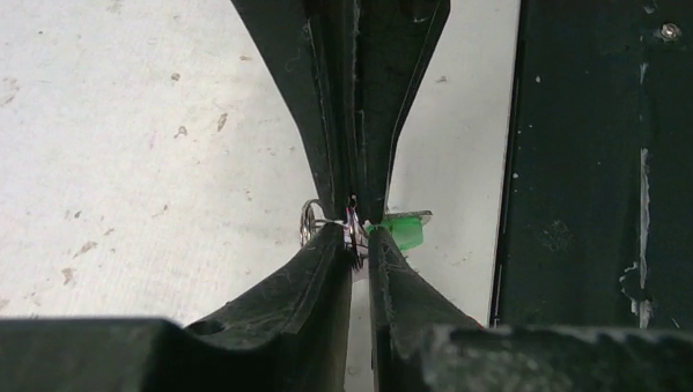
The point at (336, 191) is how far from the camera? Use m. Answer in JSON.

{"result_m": 0.148}

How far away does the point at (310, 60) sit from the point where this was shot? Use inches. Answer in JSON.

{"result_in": 4.7}

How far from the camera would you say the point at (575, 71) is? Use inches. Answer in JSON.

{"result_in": 10.3}

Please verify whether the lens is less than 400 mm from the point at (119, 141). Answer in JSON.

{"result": true}

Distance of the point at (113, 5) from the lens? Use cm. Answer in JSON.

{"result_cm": 32.3}

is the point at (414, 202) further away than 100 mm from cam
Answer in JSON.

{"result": true}

